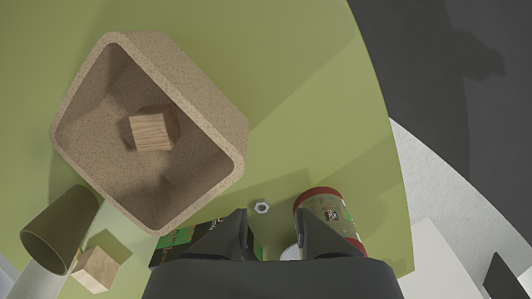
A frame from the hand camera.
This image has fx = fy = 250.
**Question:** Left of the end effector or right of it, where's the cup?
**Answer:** That's left.

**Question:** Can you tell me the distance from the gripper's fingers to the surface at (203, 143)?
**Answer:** The surface at (203, 143) is 15.0 cm away.

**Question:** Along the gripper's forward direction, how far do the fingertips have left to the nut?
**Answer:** I'd say 13.3 cm.

